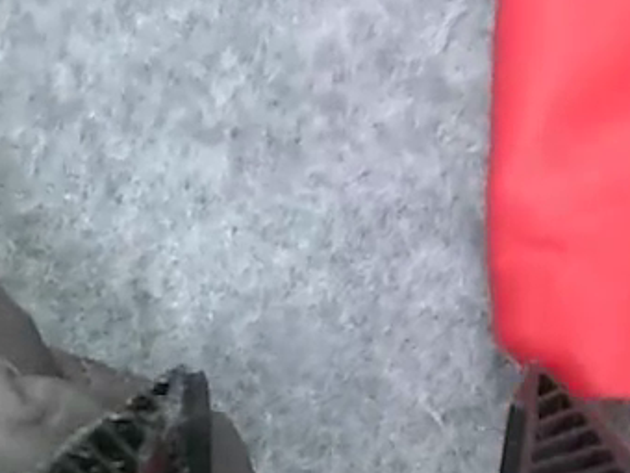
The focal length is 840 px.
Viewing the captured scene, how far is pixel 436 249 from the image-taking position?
0.166 m

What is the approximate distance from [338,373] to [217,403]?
0.024m

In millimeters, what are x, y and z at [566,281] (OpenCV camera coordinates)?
(40, 7, 138)

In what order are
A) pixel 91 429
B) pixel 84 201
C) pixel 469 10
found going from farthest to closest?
pixel 469 10, pixel 84 201, pixel 91 429

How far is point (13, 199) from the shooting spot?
0.488 ft

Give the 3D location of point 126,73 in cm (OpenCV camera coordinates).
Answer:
(-3.5, -3.0, 15.6)

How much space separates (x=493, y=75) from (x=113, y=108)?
0.071 metres

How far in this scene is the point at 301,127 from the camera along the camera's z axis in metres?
0.162

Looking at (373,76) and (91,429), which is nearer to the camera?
(91,429)

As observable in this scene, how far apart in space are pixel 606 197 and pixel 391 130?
0.141 feet

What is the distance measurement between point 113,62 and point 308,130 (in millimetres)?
38

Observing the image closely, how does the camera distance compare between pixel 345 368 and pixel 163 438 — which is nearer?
pixel 163 438

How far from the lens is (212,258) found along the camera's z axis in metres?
0.156

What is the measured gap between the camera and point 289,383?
157 millimetres

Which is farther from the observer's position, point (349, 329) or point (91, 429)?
point (349, 329)

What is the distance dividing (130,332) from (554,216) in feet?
0.251

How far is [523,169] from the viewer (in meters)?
0.148

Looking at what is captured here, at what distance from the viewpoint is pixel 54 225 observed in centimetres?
15.0

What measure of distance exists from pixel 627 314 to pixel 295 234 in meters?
0.059

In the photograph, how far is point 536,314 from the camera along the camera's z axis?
137 mm

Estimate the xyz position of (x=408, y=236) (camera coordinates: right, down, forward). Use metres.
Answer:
(0.018, 0.000, 0.165)

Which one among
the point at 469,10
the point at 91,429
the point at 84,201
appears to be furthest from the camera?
the point at 469,10

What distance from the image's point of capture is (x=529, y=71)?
6.06 inches
